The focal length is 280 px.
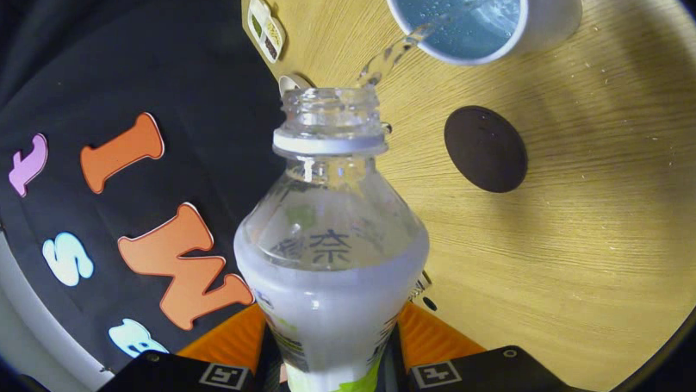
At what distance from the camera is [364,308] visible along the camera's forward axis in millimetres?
78

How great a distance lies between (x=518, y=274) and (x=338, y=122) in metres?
0.42

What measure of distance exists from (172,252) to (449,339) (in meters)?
0.75

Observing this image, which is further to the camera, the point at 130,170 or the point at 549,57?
the point at 130,170

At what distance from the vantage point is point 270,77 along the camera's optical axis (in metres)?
0.70

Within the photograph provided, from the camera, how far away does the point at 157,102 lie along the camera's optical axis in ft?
2.01

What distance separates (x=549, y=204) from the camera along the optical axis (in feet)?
0.83

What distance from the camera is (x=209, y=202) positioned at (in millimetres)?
664

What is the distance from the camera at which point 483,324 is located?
0.56 metres

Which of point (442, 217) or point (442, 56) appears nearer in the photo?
point (442, 56)

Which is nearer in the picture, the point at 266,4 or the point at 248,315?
the point at 248,315

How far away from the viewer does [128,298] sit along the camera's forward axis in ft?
1.96

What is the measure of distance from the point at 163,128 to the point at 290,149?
2.449 ft

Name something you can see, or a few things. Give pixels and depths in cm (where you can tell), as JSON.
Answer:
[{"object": "wooden counter", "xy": [591, 219]}, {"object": "bottle", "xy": [329, 262], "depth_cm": 7.7}, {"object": "dark round coaster", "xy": [485, 150], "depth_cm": 28.8}]

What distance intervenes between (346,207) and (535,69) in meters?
0.22

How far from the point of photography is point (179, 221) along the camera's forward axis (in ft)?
2.10

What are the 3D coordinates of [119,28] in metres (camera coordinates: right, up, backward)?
(-0.762, 0.631, -0.533)

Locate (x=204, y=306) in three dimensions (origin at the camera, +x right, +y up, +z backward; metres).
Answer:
(-0.392, -0.362, -0.661)
